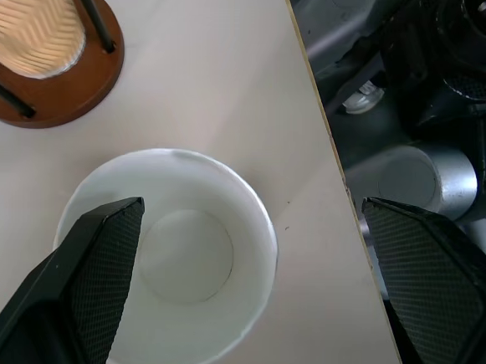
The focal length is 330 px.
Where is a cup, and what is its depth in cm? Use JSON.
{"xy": [204, 271], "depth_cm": 19.2}
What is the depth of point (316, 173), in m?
0.207
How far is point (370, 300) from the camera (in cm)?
19.2
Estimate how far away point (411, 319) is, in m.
0.079
